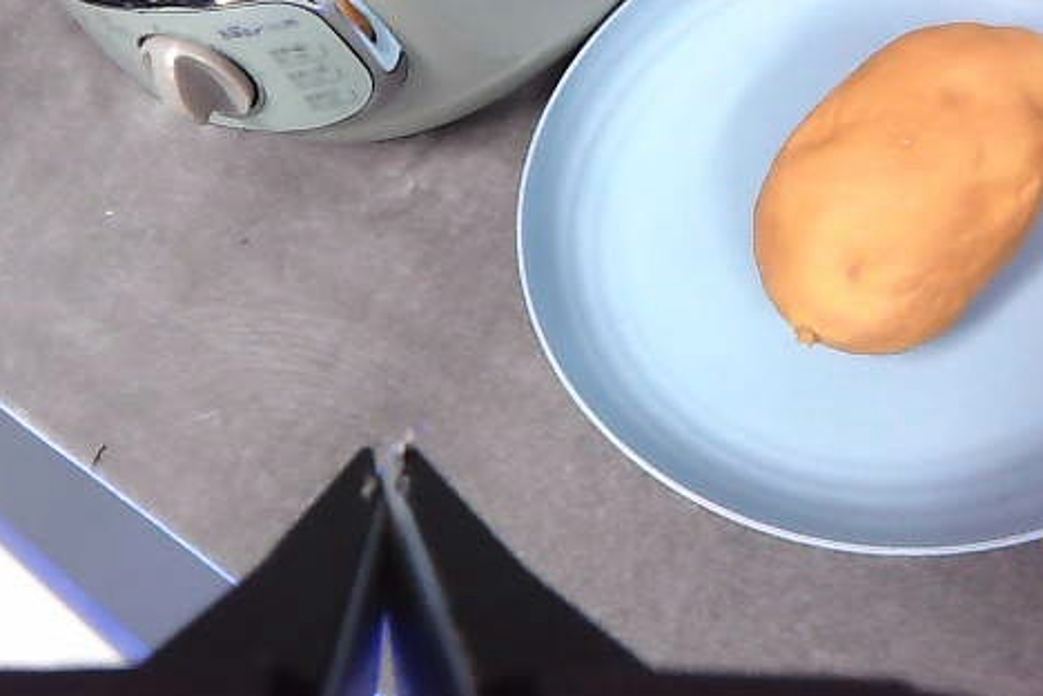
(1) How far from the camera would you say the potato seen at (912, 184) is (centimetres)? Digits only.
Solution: 24.4
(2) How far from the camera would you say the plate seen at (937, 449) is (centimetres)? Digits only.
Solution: 27.2
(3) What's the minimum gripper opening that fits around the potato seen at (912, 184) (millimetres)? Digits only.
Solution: 59
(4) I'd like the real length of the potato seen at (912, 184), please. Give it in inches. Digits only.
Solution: 3.7
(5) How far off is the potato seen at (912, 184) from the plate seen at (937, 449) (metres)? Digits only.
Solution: 0.077
